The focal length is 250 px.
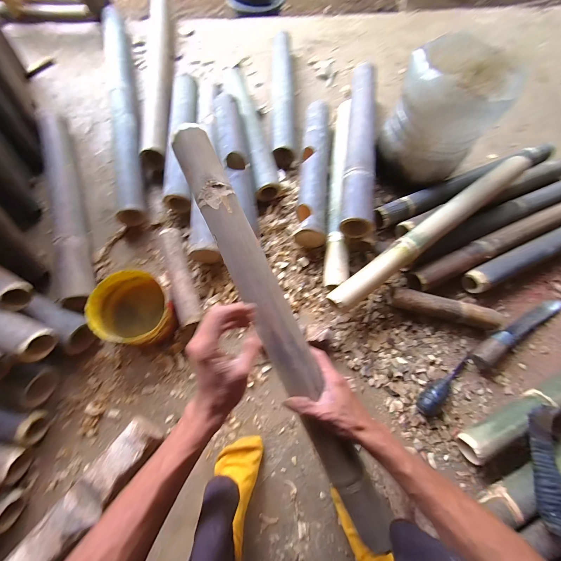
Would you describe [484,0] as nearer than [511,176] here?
No

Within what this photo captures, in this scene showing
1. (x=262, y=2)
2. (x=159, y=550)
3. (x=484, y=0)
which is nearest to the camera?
(x=159, y=550)

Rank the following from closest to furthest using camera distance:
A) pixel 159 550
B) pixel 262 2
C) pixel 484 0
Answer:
pixel 159 550 → pixel 262 2 → pixel 484 0

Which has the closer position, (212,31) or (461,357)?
(461,357)

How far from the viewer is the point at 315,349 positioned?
15.54 inches

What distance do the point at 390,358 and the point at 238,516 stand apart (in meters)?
0.412

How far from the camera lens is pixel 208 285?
0.621 m

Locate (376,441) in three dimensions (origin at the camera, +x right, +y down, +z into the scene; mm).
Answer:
(121, 203, 321)

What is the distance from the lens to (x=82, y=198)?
2.199 ft

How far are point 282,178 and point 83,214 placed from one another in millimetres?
536

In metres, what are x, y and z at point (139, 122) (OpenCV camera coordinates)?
(-0.408, -0.457, 0.738)

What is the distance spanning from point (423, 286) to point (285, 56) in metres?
0.868

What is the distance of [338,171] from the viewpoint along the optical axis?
694mm

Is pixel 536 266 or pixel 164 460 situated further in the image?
pixel 536 266

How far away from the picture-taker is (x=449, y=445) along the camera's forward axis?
1.691ft

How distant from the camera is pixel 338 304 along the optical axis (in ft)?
1.716

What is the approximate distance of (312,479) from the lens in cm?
50.2

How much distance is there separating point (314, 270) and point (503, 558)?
51.1cm

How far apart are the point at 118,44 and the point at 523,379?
1.476 metres

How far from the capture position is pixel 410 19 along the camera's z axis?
3.324 feet

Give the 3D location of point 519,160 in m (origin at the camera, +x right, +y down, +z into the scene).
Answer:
(0.583, -0.293, 0.623)

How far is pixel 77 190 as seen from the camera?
66.5 cm

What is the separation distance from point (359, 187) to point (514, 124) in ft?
2.863
